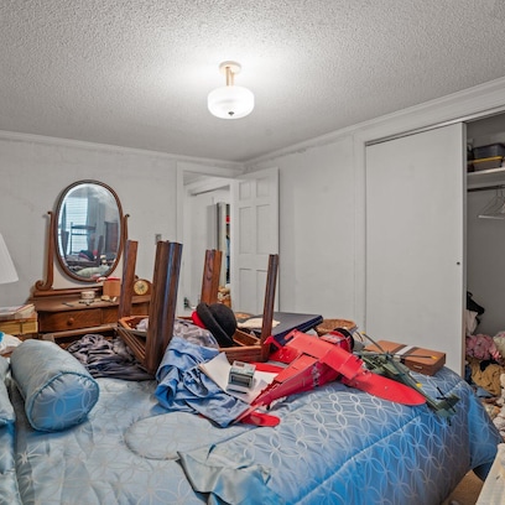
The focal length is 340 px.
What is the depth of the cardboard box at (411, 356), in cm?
153.1
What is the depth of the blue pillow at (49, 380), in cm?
96.9
